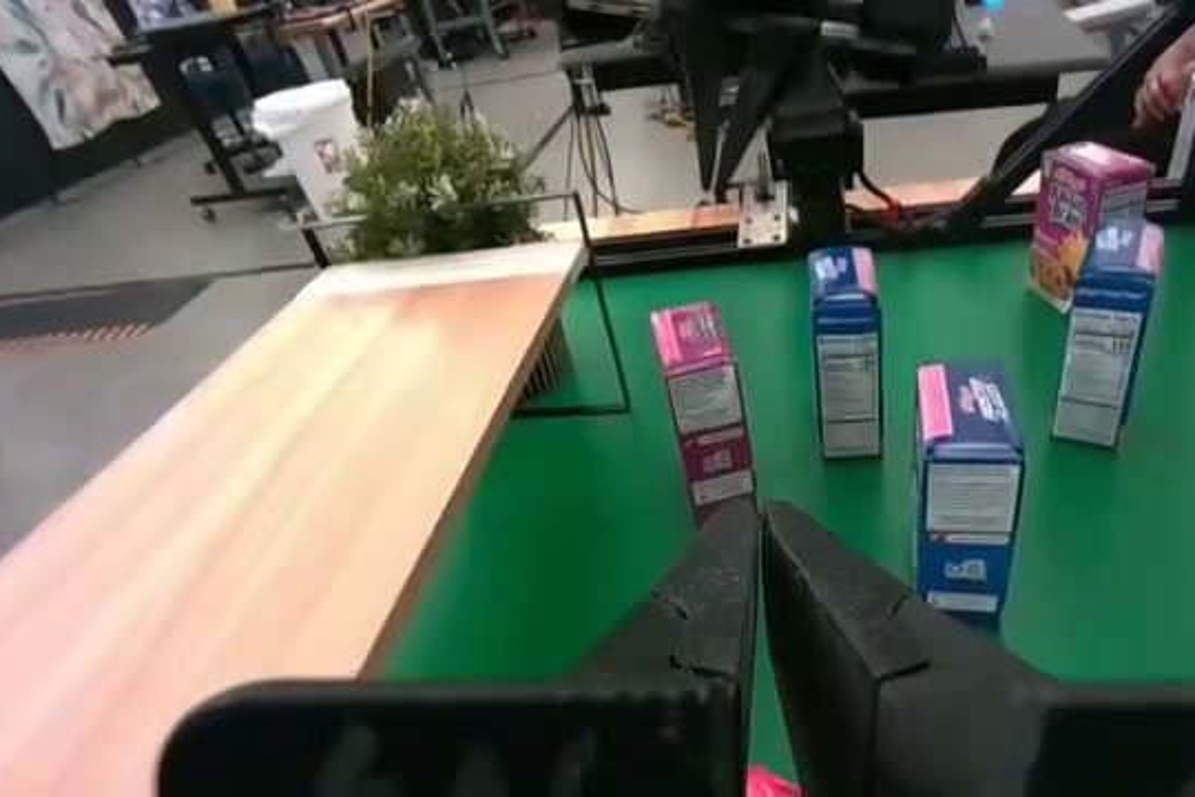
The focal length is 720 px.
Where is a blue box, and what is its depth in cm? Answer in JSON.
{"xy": [846, 313], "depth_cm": 41.9}
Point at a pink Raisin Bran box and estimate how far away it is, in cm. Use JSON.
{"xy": [693, 353], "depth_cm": 39.7}
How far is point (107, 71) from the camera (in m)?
4.405
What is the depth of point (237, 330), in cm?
265.9
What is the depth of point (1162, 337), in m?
0.540
